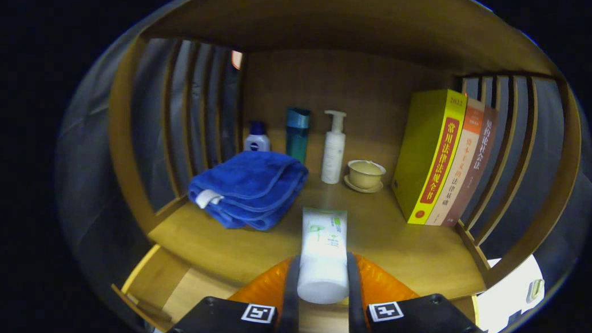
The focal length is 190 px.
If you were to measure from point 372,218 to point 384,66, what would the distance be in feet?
1.309

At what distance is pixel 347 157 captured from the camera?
47.0cm

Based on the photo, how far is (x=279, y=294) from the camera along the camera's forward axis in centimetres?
8.0

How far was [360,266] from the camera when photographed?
10.9 cm

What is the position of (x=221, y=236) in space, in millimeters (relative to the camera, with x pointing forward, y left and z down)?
(277, 129, 128)

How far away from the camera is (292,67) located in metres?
0.399

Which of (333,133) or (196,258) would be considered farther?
(333,133)

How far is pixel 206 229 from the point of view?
289 millimetres

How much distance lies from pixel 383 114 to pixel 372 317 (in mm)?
447

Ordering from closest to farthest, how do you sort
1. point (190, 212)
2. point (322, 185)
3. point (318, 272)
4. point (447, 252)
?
point (318, 272), point (447, 252), point (190, 212), point (322, 185)

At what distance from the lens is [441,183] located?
26.4 centimetres

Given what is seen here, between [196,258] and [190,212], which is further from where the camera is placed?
[190,212]

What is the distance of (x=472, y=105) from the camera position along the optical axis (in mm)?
187

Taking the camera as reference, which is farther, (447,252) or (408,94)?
(408,94)

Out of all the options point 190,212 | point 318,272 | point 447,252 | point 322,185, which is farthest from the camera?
point 322,185

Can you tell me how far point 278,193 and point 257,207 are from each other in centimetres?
4.5

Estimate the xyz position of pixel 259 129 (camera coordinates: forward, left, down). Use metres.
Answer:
(0.467, 0.095, -0.109)

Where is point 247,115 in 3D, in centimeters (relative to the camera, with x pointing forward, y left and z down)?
(47.3, 13.2, -15.7)

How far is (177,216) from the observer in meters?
0.311

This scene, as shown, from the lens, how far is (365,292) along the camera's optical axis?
74 mm

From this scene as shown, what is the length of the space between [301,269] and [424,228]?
32.0 cm

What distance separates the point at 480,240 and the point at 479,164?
0.541ft

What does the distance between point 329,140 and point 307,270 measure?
0.364 m
